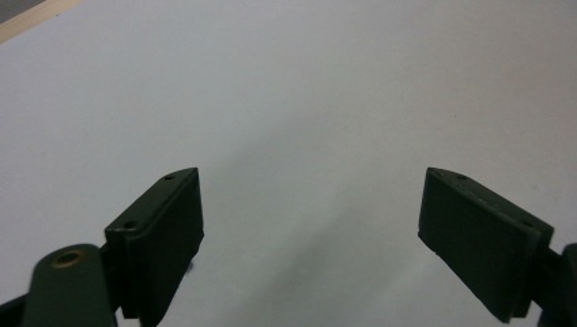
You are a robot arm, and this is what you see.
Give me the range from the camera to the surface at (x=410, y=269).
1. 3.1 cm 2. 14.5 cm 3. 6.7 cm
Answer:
2.
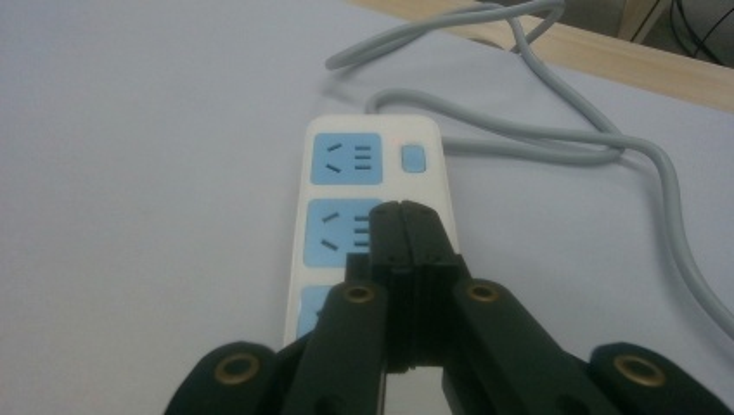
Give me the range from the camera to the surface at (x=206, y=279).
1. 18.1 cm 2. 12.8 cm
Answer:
1.
